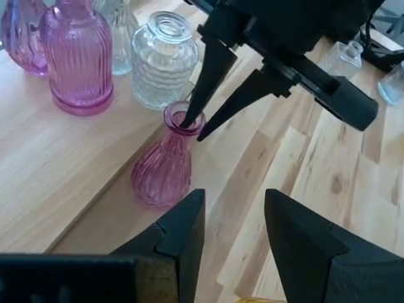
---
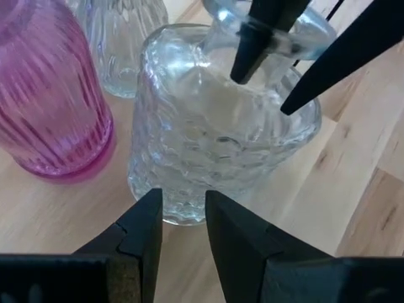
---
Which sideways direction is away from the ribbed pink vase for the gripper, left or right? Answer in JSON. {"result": "right"}
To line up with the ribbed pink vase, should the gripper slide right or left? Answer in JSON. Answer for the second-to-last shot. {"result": "left"}
